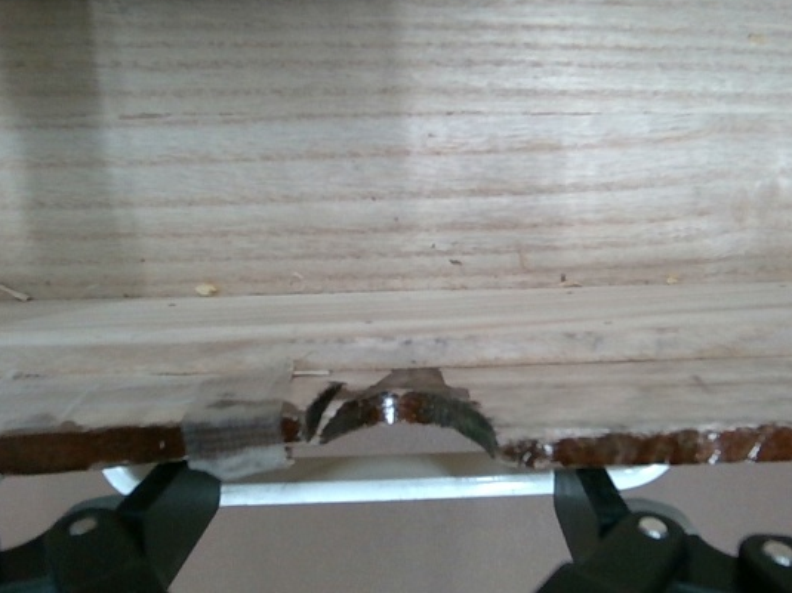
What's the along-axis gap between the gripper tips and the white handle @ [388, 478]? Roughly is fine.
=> approximately 2 cm
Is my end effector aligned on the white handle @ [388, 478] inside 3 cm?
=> yep
